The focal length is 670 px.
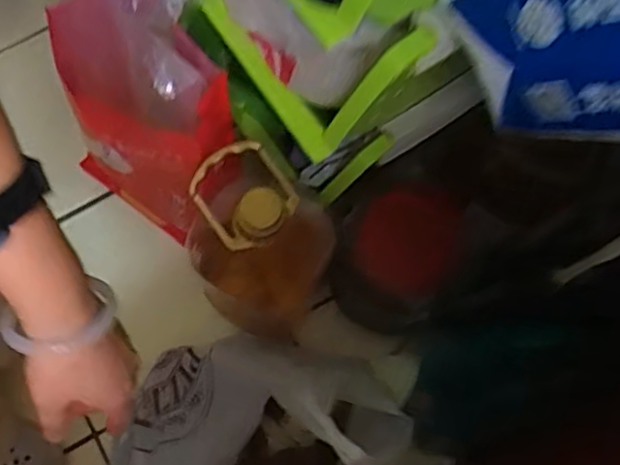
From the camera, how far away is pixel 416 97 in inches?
31.48

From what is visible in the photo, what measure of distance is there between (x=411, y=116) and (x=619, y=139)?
1.126 feet

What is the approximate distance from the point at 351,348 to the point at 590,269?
390 millimetres

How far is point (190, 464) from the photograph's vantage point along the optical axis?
2.551 ft

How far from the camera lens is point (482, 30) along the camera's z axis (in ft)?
1.702

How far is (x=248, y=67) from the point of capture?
694 mm

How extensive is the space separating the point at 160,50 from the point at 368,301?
1.376ft

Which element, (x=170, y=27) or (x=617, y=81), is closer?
(x=617, y=81)

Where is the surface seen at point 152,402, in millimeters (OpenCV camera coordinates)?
(-194, 210, 813)

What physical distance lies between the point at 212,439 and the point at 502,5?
1.811 feet

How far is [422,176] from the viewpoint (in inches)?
32.65

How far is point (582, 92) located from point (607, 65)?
32 millimetres

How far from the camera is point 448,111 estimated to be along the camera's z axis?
2.711ft

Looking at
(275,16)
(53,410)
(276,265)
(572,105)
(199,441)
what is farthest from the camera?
(276,265)

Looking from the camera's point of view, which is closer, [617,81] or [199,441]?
[617,81]

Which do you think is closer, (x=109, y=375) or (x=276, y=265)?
(x=109, y=375)

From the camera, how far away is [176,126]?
2.204 feet

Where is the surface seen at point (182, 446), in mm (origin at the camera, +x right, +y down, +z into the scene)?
(-151, 254, 783)

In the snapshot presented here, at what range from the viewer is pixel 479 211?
80.7 cm

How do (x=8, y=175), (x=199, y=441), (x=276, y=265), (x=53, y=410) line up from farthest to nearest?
1. (x=276, y=265)
2. (x=199, y=441)
3. (x=53, y=410)
4. (x=8, y=175)

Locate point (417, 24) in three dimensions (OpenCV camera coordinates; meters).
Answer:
(0.090, -0.174, 0.575)

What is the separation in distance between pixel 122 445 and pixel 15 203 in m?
0.549

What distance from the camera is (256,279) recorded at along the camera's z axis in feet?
3.040
